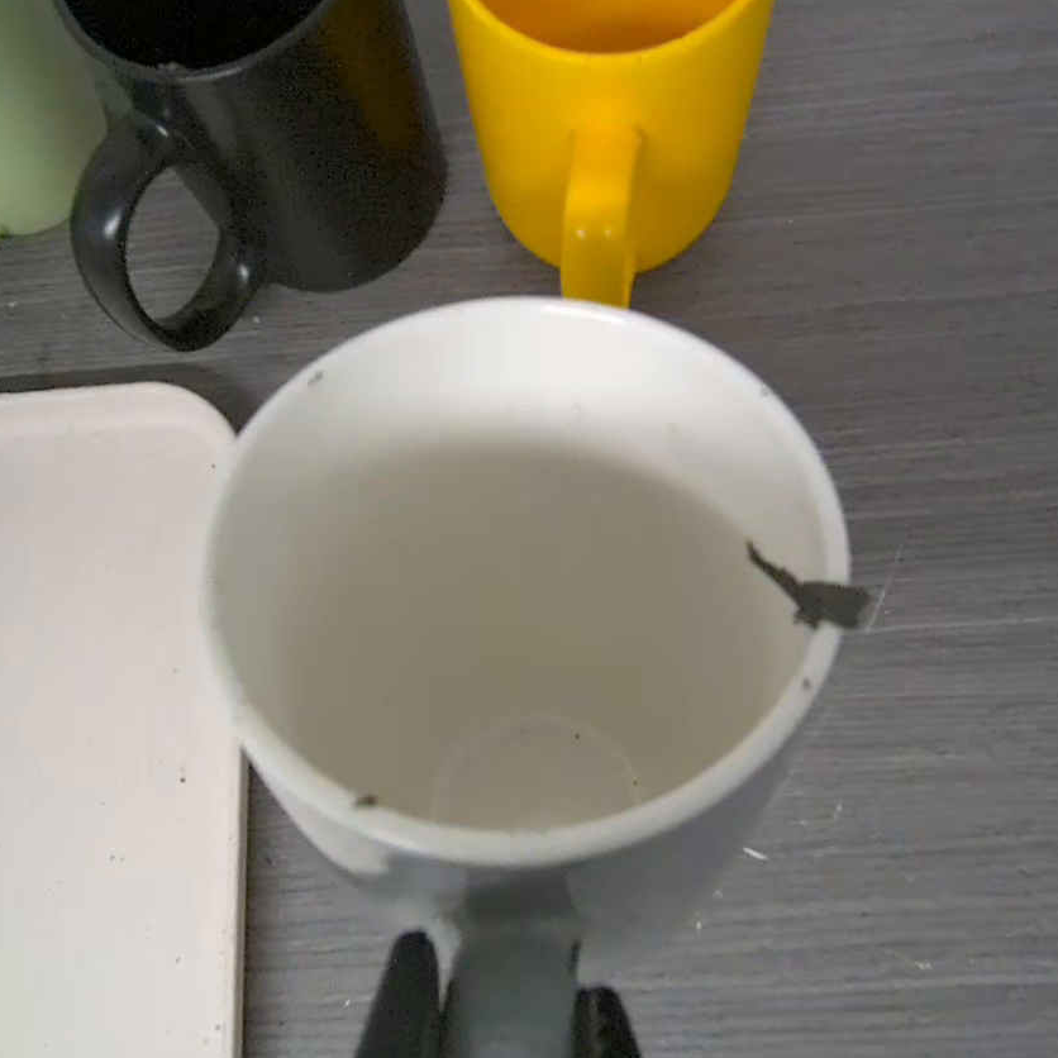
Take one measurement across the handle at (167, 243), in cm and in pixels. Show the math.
Actual size ≈ 5.9 cm
Edge pixels: (80, 182), (249, 301)
Apparent size = √((249 − 80)² + (301 − 182)²) = 207 px
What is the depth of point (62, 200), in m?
0.29
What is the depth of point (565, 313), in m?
0.12
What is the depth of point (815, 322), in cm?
27.2
